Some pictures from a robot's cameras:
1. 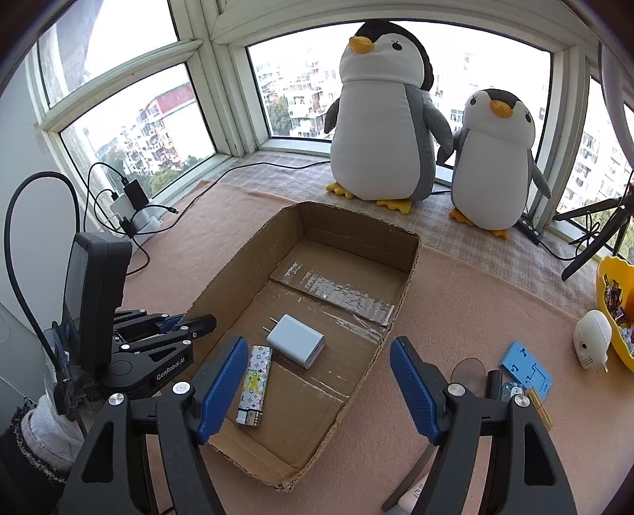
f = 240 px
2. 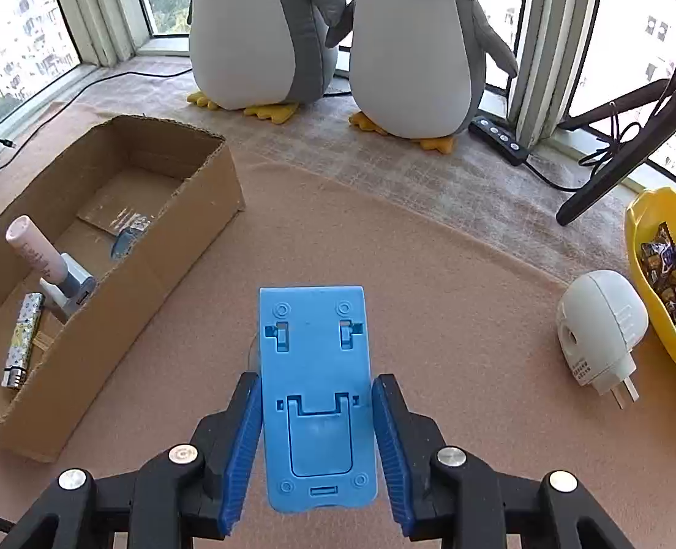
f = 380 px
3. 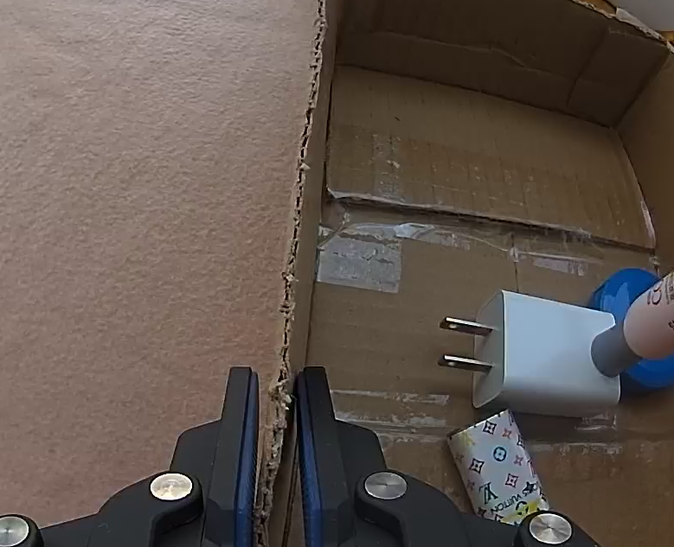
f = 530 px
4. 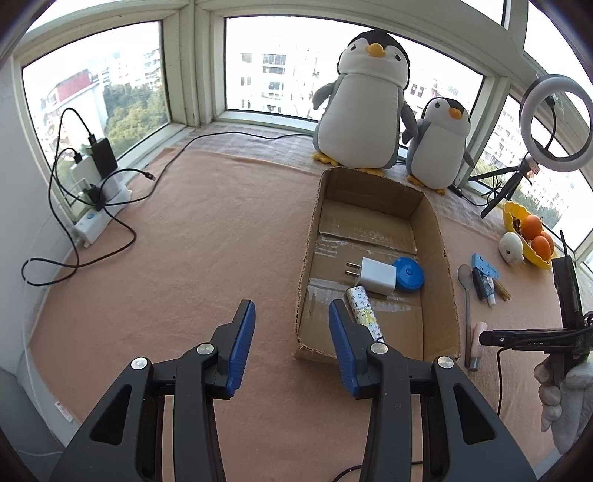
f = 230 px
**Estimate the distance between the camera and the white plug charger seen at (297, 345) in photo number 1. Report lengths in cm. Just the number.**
22.0

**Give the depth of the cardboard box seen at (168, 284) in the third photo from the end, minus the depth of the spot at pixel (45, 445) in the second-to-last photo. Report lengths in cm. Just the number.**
10.0

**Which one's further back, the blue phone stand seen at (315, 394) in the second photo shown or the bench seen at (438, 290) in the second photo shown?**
bench

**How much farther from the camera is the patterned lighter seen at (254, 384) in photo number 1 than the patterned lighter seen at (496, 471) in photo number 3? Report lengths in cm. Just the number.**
6.5

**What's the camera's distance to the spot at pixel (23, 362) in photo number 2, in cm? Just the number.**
20.1

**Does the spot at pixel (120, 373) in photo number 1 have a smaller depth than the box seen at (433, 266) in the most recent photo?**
yes

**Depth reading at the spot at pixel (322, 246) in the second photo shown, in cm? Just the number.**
26.8

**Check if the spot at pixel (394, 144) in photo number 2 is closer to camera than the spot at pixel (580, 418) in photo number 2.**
no

